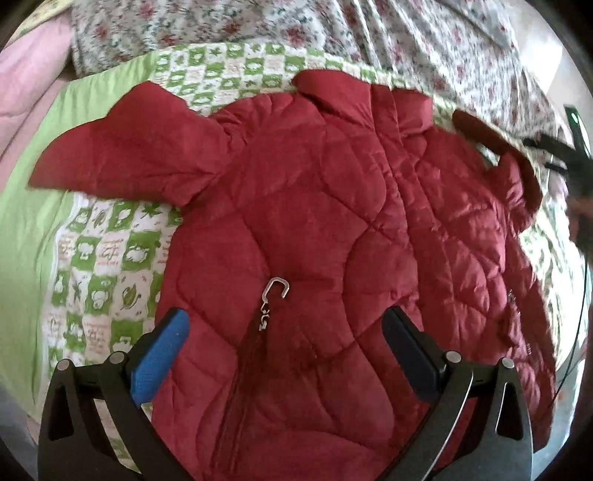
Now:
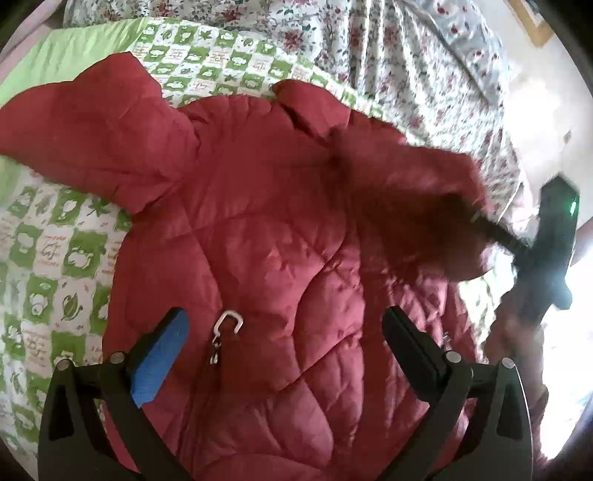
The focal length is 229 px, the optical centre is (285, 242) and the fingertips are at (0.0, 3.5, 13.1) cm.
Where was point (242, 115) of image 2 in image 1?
[266, 110]
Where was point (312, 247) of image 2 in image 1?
[352, 210]
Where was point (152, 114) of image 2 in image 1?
[182, 124]
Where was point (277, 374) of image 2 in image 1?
[327, 339]
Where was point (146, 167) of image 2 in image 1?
[186, 166]
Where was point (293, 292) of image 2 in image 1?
[338, 254]
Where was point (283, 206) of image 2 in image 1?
[318, 178]
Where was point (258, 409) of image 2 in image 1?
[308, 377]
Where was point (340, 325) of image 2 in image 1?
[392, 285]
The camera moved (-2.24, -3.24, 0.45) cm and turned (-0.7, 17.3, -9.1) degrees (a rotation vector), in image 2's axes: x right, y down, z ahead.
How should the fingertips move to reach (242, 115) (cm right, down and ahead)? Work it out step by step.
Match in image 1: (266, 110)
Lens distortion: too large to triangulate
Depth by eye ≈ 24.8 cm
Right of the camera ≈ -5.3 cm
Down from the camera ≈ -15.6 cm
Offset = (right, down, depth) − fingertips = (-5.3, -15.6, 24.8) − (0.0, 3.5, 13.1) = (-5.3, -19.1, 11.7) cm
Between the fingers? no
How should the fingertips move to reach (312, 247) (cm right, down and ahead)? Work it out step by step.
Match in image 1: (352, 210)
Lens distortion: small
Corrected for the turn = (352, 210) rotated by (0.7, -17.3, 9.1) degrees = (286, 214)
Parallax in y = 214 − 247 = -33 px
Pixels from centre = 214 − 242 = -28 px
Depth = (focal length × move down − pixels from centre × move ahead) ÷ parallax = (229 × (-3.24) − (-28) × 0.45) ÷ (-33) = (-741.96 − (-12.6)) ÷ (-33) = -729.36 ÷ (-33) = 22.1 cm
Right of the camera = (x − centre x) × depth ÷ focal length = (312 − 285) × 22.1 ÷ 229 = 2.6 cm
Down from the camera = (y − centre y) × depth ÷ focal length = (247 − 242) × 22.1 ÷ 229 = 0.5 cm
Offset = (right, down, depth) − fingertips = (2.6, 0.5, 22.1) − (0.0, 3.5, 13.1) = (2.6, -3.0, 9.0) cm
Between the fingers? no
